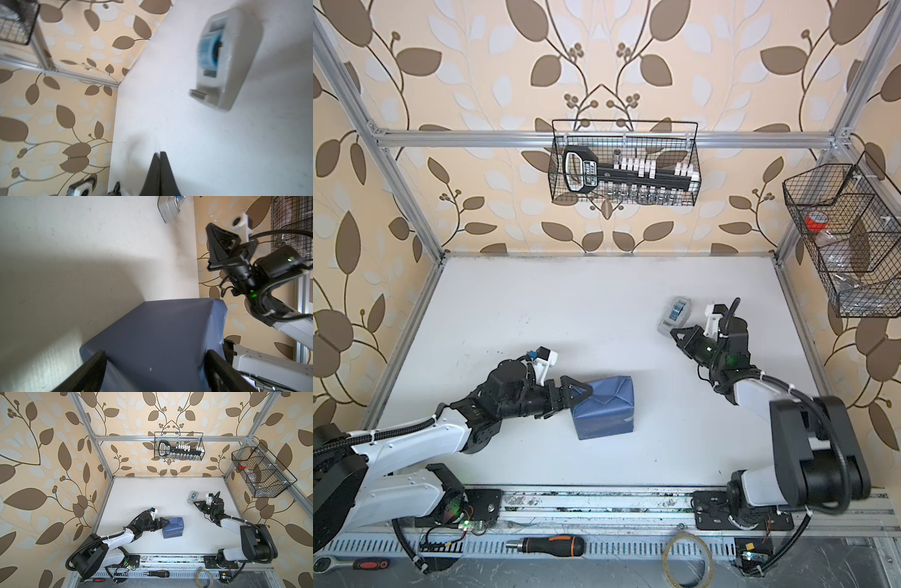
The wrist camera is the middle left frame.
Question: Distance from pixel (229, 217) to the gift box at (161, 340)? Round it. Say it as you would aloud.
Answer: Twenty-nine inches

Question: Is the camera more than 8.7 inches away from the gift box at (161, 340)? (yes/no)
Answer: No

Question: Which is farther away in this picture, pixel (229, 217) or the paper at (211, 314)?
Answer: Pixel (229, 217)

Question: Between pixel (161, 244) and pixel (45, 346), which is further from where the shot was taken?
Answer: Pixel (161, 244)

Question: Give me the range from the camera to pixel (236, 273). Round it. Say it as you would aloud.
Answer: Eleven inches

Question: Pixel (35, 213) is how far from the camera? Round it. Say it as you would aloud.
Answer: Four inches

